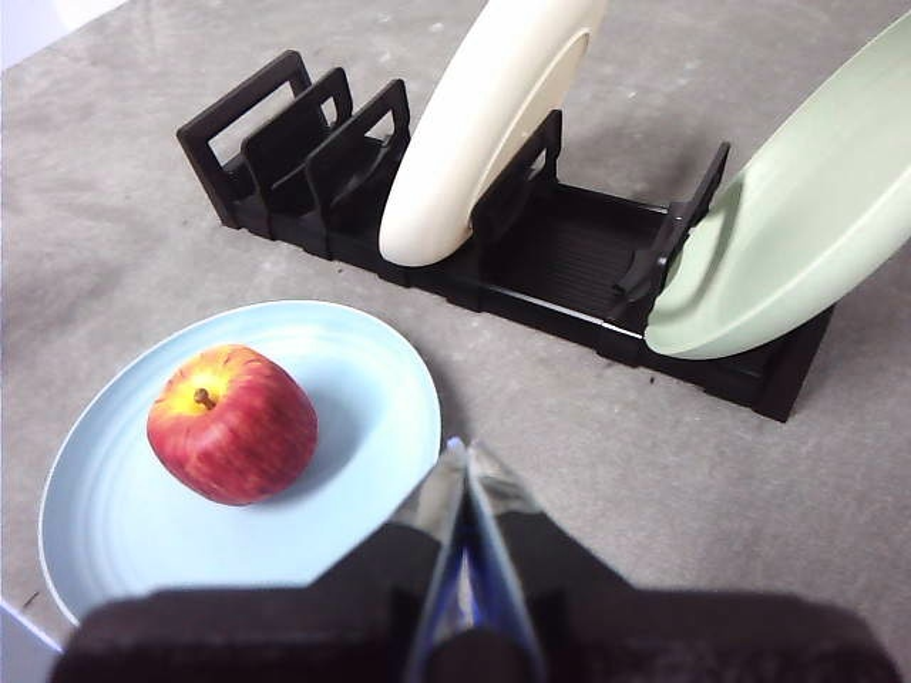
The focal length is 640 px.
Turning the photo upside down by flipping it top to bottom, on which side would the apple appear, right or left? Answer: left
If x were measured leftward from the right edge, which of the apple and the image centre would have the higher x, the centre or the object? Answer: the object
